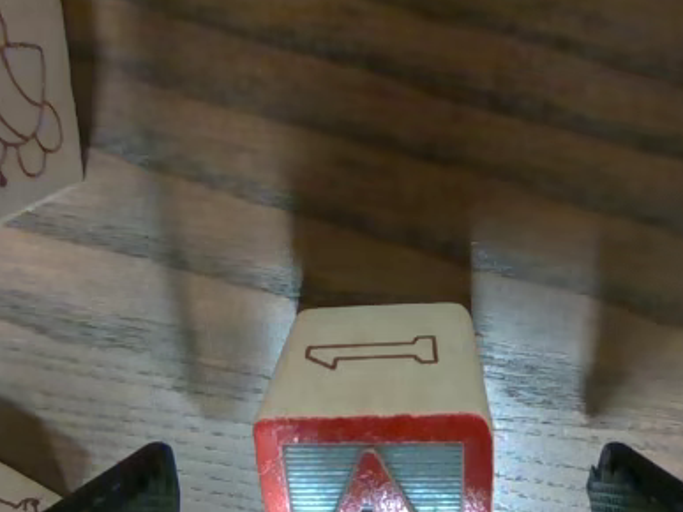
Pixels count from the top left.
What's the depth to the spot at [609, 83]? A rough figure will do. Don't use digits. Answer: eight centimetres
From the camera's point of view, is the spot at [530, 15] more than 5.9 centimetres away? (Y/N) Answer: Y
Determine whether the spot at [179, 216] is located at a distance greater than 5.7 centimetres from the camera. (Y/N) Answer: Y
For this image, determine the depth of the spot at [143, 145]. A rough figure will do. Don't use digits. Answer: nine centimetres
Depth reading at the spot at [55, 442]? A rough figure will do. Don't use digits. Answer: eleven centimetres
How far back from the lens is the spot at [449, 341]? A rough figure will do. Don't use digits. Answer: eight centimetres
